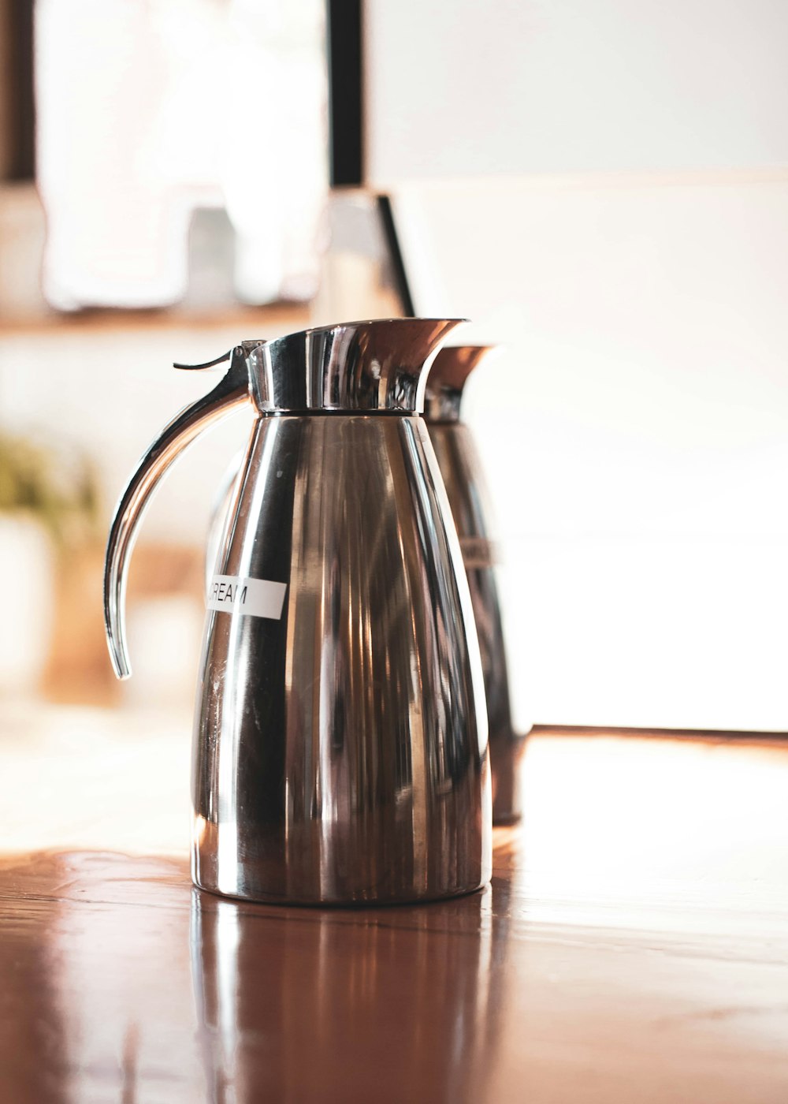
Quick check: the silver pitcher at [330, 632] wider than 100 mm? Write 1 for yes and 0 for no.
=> 1
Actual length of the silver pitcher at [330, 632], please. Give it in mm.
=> 235 mm
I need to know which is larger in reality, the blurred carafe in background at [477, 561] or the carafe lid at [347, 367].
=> the blurred carafe in background
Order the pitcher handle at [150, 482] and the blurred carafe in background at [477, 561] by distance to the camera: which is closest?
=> the pitcher handle
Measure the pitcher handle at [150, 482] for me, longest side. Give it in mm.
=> 148 mm
